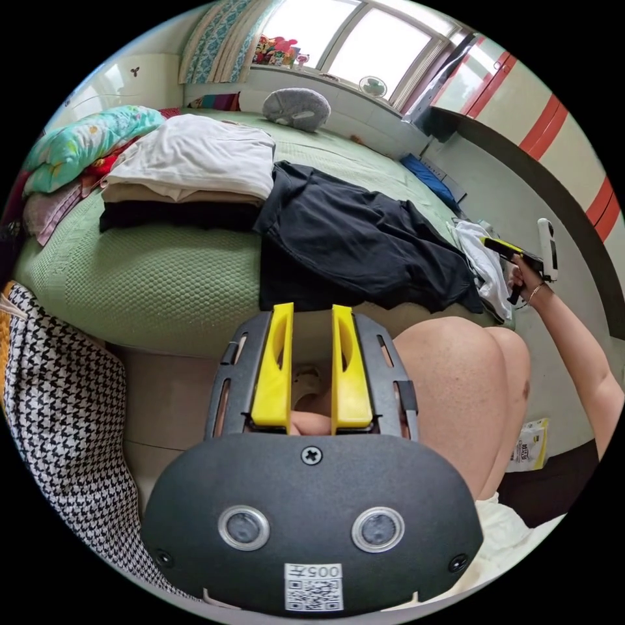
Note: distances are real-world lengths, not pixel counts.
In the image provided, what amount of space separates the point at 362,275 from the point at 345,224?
0.380 ft

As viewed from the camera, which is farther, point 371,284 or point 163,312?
point 371,284

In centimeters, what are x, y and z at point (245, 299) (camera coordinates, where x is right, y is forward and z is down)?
(-9.4, 23.5, -2.4)

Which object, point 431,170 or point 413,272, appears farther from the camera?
point 431,170

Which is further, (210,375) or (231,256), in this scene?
(210,375)

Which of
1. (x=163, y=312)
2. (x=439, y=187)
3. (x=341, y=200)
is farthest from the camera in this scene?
(x=439, y=187)

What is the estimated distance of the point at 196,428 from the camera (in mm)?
471

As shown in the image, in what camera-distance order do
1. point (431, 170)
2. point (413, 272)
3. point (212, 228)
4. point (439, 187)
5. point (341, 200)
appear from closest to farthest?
1. point (212, 228)
2. point (413, 272)
3. point (341, 200)
4. point (439, 187)
5. point (431, 170)

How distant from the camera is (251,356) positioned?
0.083 m

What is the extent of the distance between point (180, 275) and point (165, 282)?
0.074ft

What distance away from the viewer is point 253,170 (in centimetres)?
22.6

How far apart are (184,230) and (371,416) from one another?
1.071ft

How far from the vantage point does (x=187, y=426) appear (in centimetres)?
46.1

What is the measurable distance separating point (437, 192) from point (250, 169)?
1.543 meters

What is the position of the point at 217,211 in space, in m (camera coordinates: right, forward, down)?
(-0.148, 0.226, -0.160)

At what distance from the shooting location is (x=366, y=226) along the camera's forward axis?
36.7 cm

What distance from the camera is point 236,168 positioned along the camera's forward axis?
20.7cm

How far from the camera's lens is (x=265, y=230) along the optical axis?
0.736ft

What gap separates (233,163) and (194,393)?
0.659 m

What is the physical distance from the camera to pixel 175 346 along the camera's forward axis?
0.234 meters

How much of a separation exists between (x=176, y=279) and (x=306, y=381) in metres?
0.424

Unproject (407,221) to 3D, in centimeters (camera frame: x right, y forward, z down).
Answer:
(26.6, 44.3, -27.5)

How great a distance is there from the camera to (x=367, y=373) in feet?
0.257
